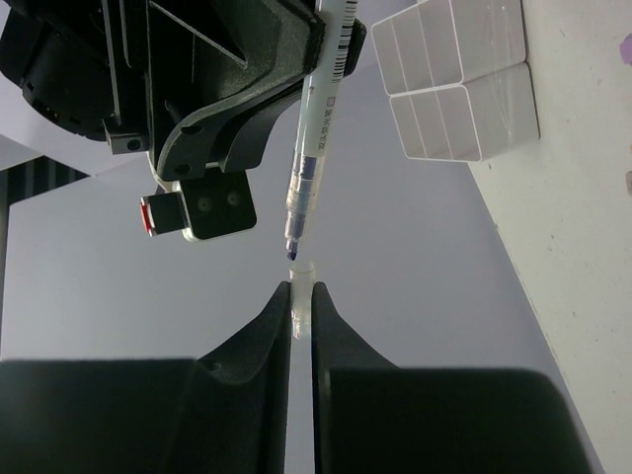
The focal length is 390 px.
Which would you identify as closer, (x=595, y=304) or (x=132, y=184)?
(x=595, y=304)

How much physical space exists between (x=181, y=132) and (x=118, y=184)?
1.005 meters

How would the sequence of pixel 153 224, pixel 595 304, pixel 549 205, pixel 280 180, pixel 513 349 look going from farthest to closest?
pixel 280 180
pixel 513 349
pixel 549 205
pixel 595 304
pixel 153 224

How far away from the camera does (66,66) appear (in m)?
0.205

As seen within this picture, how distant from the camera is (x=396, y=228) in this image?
0.803 m

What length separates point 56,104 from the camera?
21.3 centimetres

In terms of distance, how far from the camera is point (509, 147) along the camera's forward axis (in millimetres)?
448

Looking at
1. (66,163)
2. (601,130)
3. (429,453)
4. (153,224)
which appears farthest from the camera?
(66,163)

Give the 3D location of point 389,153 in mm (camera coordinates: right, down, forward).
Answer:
(151, -193, 859)

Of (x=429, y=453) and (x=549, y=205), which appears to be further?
(x=549, y=205)

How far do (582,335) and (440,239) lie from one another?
0.316 meters

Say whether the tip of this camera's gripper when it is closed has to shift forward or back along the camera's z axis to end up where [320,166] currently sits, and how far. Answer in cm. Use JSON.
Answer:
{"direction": "back", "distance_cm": 3.4}

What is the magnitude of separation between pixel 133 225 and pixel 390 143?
664 mm

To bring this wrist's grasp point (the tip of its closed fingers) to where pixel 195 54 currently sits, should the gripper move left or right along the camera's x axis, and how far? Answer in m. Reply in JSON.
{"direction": "left", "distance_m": 0.041}

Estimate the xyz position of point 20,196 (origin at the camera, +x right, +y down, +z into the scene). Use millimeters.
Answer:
(-1759, -256, 2218)

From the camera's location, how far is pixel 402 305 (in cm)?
75.5

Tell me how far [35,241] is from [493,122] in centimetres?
115.6

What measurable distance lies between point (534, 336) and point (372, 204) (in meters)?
0.397

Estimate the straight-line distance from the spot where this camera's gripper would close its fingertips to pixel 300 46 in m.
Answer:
0.091

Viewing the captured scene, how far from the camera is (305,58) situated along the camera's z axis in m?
0.092

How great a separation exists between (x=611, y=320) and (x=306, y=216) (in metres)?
0.449

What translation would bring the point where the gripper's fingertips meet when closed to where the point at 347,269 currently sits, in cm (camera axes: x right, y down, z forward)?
(6.0, 3.6, 65.5)

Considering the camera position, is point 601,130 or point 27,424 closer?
point 27,424

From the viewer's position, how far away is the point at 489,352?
2.279 feet

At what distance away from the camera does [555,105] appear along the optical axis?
15.43 inches

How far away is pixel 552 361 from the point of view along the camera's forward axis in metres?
0.663

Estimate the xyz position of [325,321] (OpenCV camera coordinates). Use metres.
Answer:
(0.001, 0.021, 0.099)
